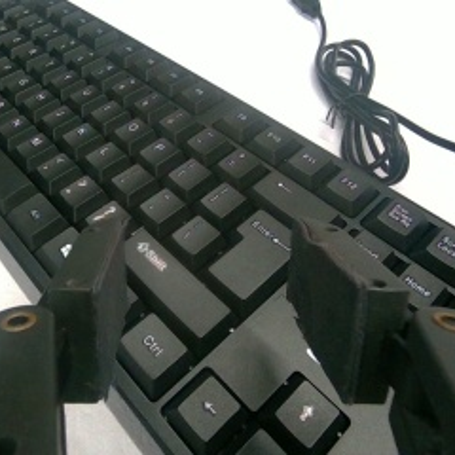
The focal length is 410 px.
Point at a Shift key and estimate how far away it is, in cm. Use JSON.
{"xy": [194, 311], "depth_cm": 13.2}
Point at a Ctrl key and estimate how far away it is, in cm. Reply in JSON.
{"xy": [154, 355], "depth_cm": 12.4}
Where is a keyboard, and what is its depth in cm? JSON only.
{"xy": [82, 133], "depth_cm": 18.7}
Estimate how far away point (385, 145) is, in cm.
17.6
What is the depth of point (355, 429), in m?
0.11
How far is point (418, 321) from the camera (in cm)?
6.6
